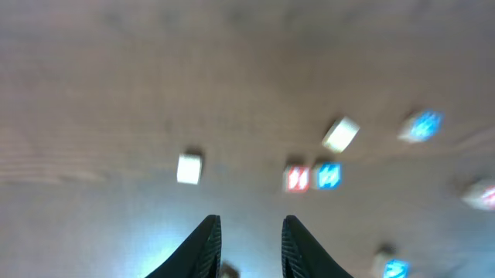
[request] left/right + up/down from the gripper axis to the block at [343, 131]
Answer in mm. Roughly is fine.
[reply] right 141 millimeters, then down 85 millimeters
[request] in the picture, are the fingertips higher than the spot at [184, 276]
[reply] yes
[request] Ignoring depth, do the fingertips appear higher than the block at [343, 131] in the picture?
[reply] no
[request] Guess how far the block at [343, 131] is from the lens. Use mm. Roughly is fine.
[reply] approximately 380 millimeters
